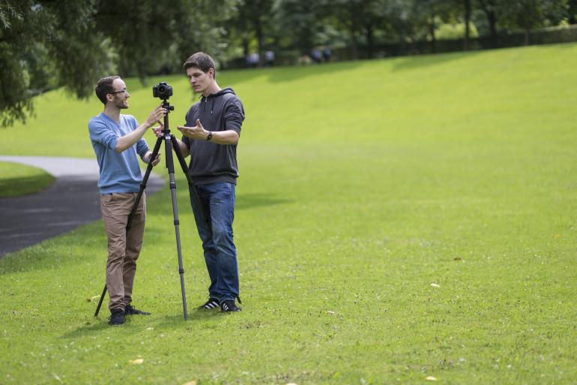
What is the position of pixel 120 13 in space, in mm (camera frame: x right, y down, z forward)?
(-4061, -4305, 20156)

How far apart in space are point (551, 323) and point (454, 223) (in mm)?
6961

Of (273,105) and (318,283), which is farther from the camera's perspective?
(273,105)

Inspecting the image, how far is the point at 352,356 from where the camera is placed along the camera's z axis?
5980mm

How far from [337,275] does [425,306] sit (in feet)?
6.48

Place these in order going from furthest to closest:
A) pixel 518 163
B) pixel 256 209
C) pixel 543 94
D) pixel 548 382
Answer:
pixel 543 94 > pixel 518 163 > pixel 256 209 > pixel 548 382

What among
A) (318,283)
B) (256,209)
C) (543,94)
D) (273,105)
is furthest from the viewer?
(273,105)

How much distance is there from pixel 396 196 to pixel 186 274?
9.22m

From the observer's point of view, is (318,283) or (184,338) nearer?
(184,338)

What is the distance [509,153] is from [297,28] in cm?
4384

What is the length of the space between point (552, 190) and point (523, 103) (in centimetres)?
2700

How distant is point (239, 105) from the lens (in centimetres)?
743

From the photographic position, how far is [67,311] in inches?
310

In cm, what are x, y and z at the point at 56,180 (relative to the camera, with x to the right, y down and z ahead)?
(-663, -34, 2386)

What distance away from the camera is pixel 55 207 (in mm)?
17500

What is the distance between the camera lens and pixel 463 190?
19.0m

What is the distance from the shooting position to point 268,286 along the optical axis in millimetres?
8906

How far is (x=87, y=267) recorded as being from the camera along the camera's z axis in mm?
10469

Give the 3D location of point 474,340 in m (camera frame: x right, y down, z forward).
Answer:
(1.42, 1.12, 6.35)

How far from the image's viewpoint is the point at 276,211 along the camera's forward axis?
54.2 ft

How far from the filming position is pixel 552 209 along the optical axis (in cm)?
1491

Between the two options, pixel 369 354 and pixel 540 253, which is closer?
pixel 369 354

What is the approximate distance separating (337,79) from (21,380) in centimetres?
5474
